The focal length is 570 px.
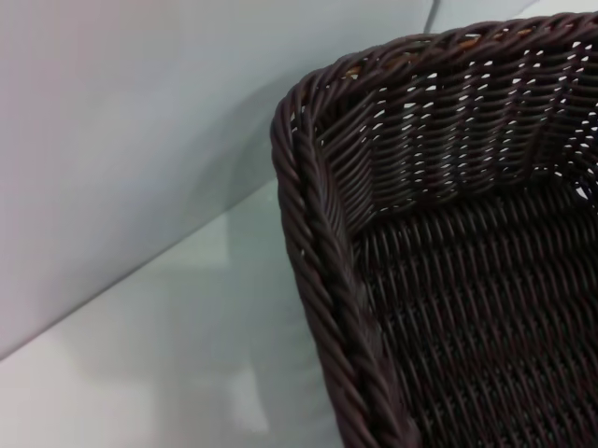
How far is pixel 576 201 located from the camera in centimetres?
38.7

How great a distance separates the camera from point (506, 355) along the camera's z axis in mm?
340

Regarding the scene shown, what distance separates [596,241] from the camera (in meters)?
0.377

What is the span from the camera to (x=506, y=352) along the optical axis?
341mm

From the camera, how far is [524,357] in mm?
340
